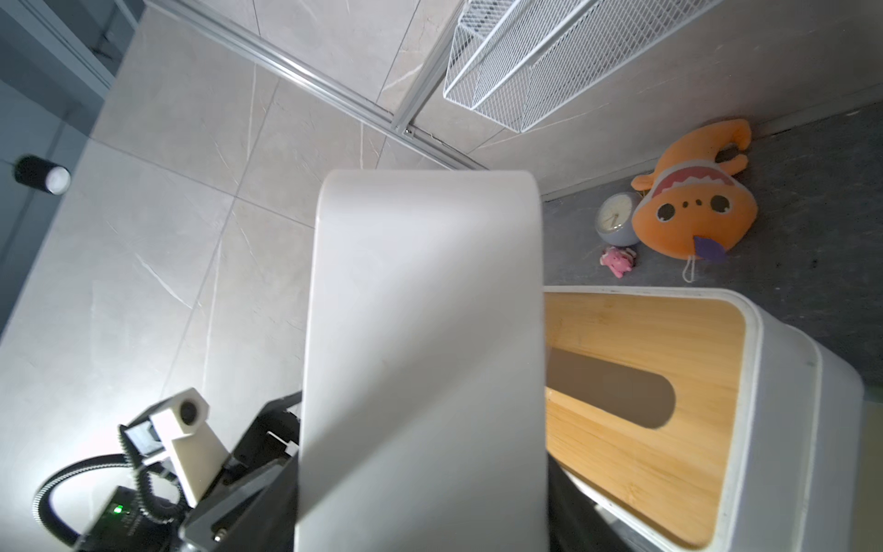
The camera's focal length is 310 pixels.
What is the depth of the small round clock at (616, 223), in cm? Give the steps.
Physical span ≈ 8.7 cm
Edge pixels: (616, 245), (618, 193)
Span in the image = √((618 − 616)² + (245 − 193)²) = 52 px
Depth = focal length × physical span ÷ span in the image = 310 × 8.7 ÷ 52 = 51.9 cm
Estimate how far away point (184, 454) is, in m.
0.257
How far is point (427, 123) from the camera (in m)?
0.721
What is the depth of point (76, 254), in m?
0.551
